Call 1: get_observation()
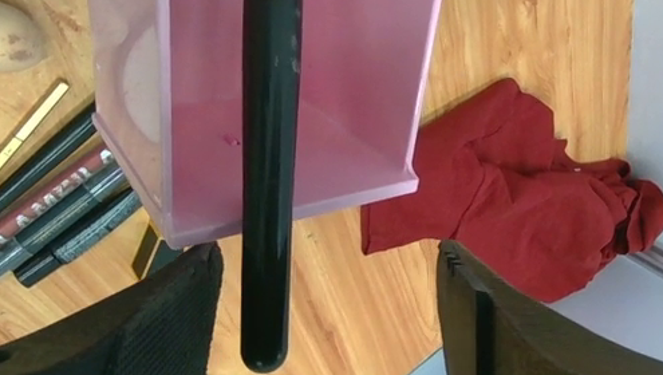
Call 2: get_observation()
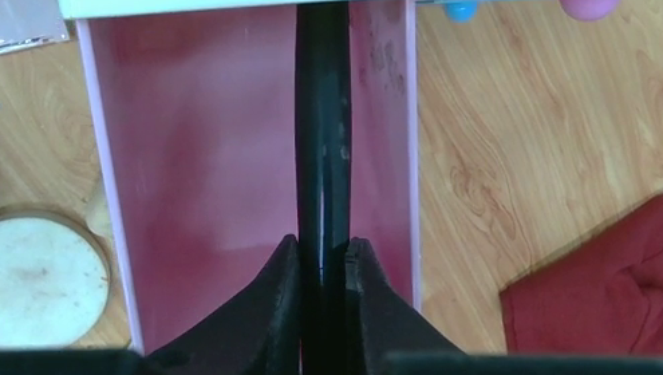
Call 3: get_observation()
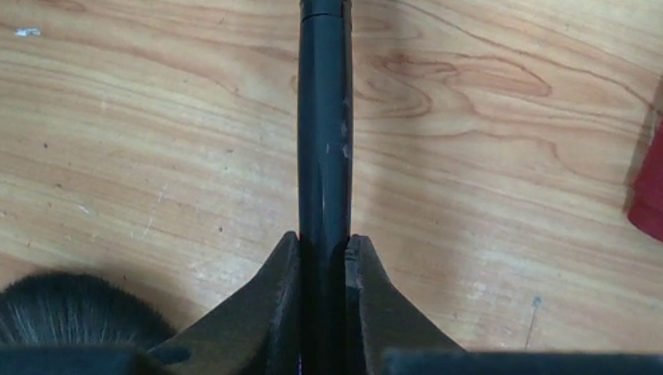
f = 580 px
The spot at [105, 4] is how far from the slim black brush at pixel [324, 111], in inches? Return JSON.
{"answer_in": 4.1}
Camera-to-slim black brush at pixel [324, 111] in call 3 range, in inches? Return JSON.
{"answer_in": 5.8}
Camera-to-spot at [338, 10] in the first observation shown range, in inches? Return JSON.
{"answer_in": 7.1}
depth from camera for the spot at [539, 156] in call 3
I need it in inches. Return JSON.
{"answer_in": 7.1}
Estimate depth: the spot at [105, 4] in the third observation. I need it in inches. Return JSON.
{"answer_in": 7.9}
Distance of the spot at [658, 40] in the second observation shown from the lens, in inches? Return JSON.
{"answer_in": 17.0}
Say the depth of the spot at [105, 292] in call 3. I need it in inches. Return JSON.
{"answer_in": 7.6}
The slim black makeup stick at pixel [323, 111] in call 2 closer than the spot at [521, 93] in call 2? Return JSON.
{"answer": true}
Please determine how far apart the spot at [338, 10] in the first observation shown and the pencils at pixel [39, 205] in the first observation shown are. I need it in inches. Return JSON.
{"answer_in": 9.6}
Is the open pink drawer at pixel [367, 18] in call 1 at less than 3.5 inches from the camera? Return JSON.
{"answer": false}
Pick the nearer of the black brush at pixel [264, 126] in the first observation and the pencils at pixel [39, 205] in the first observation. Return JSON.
{"answer": "black brush"}
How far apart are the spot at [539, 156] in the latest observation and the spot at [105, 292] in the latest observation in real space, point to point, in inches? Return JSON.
{"answer_in": 5.8}
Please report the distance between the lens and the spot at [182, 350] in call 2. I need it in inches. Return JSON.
{"answer_in": 3.0}
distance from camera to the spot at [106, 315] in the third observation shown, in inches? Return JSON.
{"answer_in": 7.4}
